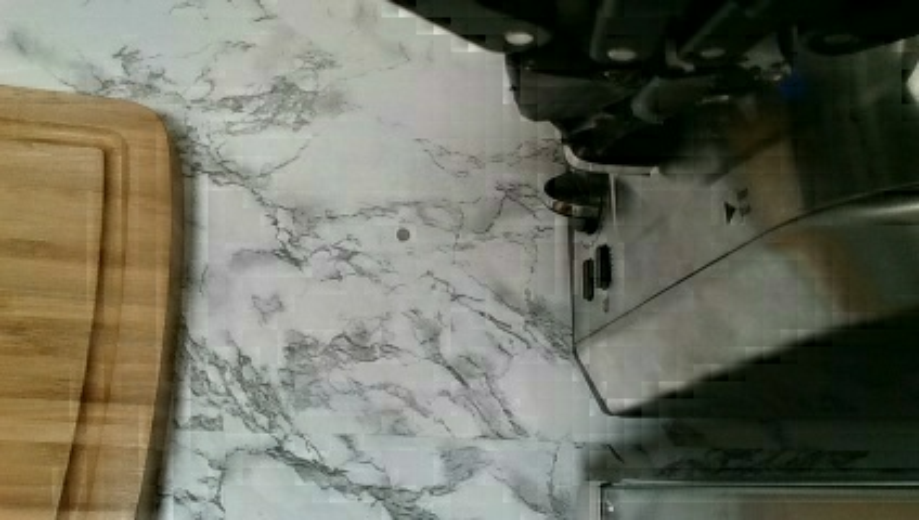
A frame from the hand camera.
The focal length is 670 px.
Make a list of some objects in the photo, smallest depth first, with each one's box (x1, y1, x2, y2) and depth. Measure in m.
- silver metal appliance: [566, 41, 919, 418]; 0.151 m
- wooden cutting board: [0, 87, 182, 520]; 0.264 m

